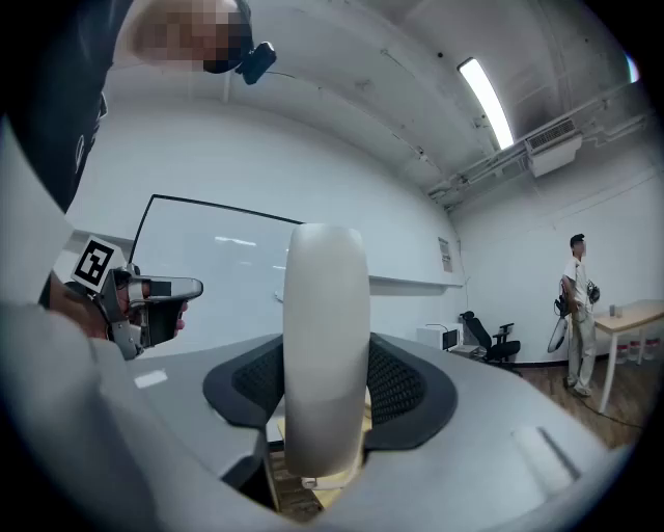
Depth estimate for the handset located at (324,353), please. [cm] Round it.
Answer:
Roughly 8 cm
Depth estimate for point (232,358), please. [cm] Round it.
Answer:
Roughly 5 cm
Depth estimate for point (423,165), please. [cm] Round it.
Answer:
Roughly 194 cm
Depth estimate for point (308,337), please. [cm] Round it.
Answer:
Roughly 8 cm
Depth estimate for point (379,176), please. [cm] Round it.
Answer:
Roughly 184 cm
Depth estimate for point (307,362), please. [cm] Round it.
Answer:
Roughly 8 cm
